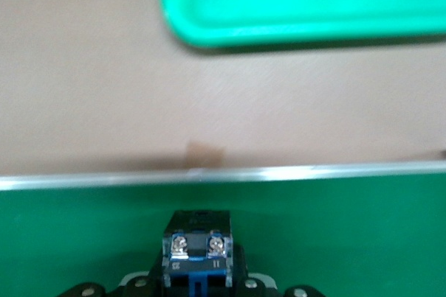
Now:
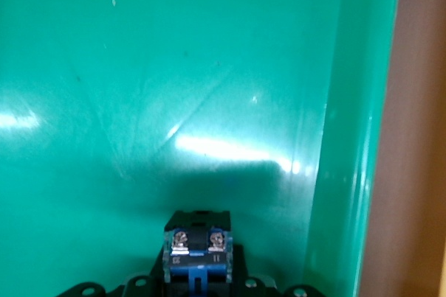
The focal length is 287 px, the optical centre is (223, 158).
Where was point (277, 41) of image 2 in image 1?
out of view
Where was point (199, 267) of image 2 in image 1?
moved
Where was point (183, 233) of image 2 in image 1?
moved
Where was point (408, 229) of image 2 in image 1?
out of view
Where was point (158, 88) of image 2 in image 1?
out of view
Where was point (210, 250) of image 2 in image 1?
moved
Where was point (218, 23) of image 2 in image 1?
out of view
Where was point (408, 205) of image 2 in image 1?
out of view
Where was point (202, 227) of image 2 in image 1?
moved
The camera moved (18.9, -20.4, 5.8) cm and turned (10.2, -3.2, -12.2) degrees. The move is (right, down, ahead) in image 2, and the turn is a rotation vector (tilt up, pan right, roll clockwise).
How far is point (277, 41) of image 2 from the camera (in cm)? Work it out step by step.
In image 1: out of view, so can't triangulate
Estimated depth ≈ 16.5 cm
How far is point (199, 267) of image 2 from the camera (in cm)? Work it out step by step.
In image 1: it moved, so can't triangulate
Estimated depth ≈ 12.0 cm
